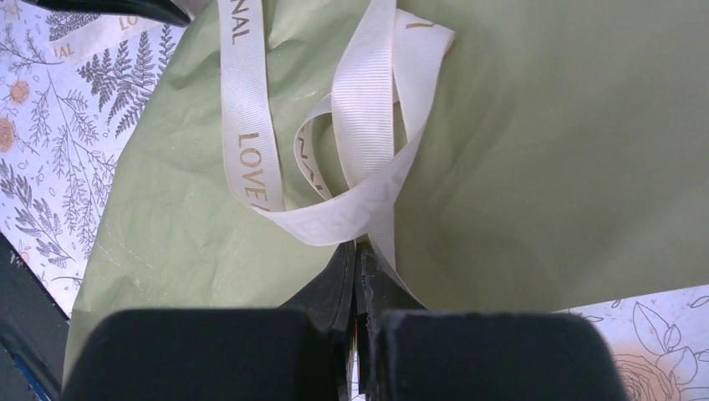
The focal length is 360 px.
The distance from the camera to the spot at pixel (536, 296) is 175 mm.
The distance between the camera and the spot at pixel (670, 253) comes out to 164 mm.
The 3D distance between the spot at pixel (474, 41) and the spot at pixel (110, 200) comes to 215 mm.
In the real scene, the spot at pixel (668, 76) and the spot at pixel (667, 125) are separated by 21 mm, point to point.
The z-distance from the camera to the spot at pixel (667, 125) is 157 mm.
Between the spot at pixel (110, 200) and the spot at pixel (474, 41), the lens is nearest to the spot at pixel (474, 41).
From the lens, the spot at pixel (506, 119) is about 169 mm away.
Seen from the camera, the spot at pixel (668, 76) lies at a depth of 155 mm.
